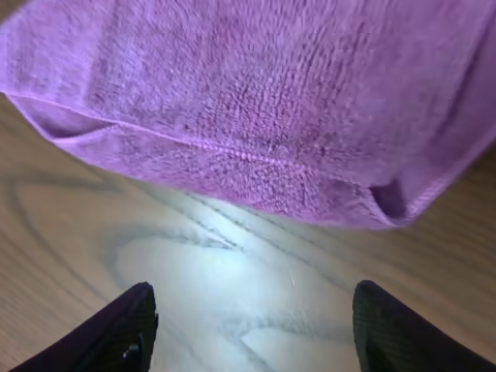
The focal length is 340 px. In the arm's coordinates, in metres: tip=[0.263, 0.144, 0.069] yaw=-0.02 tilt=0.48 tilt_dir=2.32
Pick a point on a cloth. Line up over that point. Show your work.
Cloth: pixel (264, 103)
Where the gripper would land: (303, 242)
Offset right in the image ≈ -0.019 m
Offset up in the image ≈ 0.068 m
Image right, in the arm's axes = (cos(yaw), sin(yaw)) = (cos(-0.02), sin(-0.02)) = (1.000, -0.020)
Image up, in the arm's axes = (-sin(yaw), cos(yaw)) = (0.020, 1.000)
Move = offset right · image right + offset up · image up = -0.019 · (1.000, -0.020) + 0.068 · (0.020, 1.000) = (-0.018, 0.068) m
New position = tip + move = (0.263, 0.144) + (-0.018, 0.068) = (0.245, 0.212) m
Length of the move = √((-0.018)² + 0.068²) = 0.070 m
Already lined up (within 0.02 m)? 0.070 ≥ 0.02, so no
